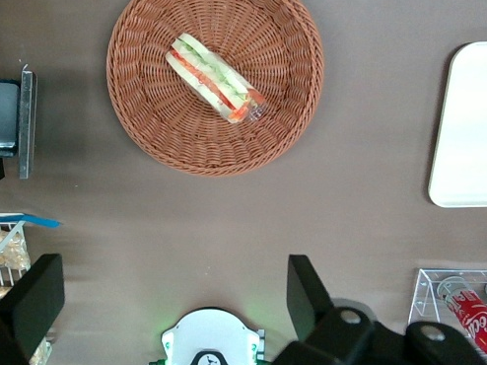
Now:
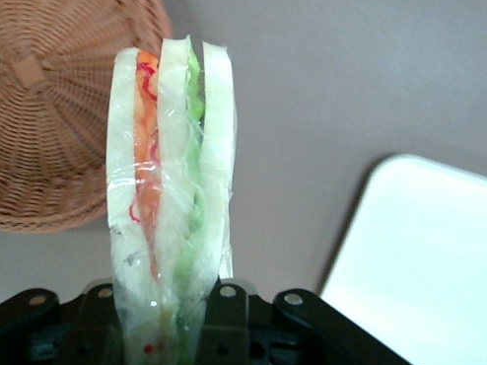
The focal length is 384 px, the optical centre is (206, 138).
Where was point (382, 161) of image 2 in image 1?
[455, 52]
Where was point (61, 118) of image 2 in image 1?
hidden
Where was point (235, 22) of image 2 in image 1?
out of view
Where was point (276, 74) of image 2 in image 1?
[371, 19]
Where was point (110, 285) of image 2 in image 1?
on the gripper
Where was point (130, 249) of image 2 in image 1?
moved
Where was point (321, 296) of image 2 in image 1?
[435, 152]
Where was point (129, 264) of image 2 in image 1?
moved
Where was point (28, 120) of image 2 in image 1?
hidden
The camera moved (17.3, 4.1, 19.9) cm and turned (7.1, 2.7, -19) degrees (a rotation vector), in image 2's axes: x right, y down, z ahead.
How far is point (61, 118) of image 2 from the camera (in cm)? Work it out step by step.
In image 1: hidden, so can't triangulate
Depth by eye ≈ 37.2 cm
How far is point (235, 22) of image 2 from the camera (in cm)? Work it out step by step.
In image 1: out of view, so can't triangulate
Depth by eye ≈ 35.5 cm
